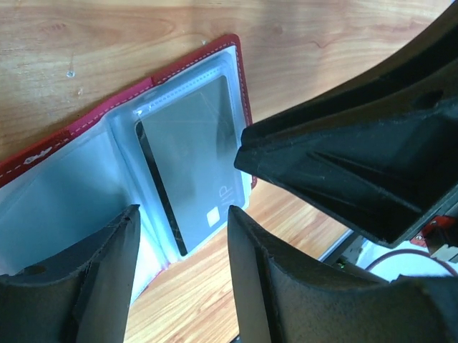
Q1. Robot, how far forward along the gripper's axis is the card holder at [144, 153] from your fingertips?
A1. 11 mm

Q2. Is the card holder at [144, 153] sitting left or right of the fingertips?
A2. left

